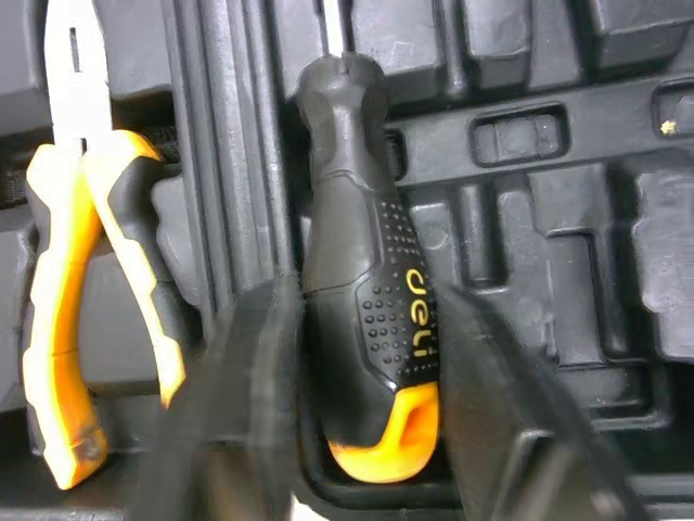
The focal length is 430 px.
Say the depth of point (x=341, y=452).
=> 86 millimeters
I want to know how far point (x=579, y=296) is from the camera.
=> 105 millimeters
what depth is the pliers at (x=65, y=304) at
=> 121 millimeters
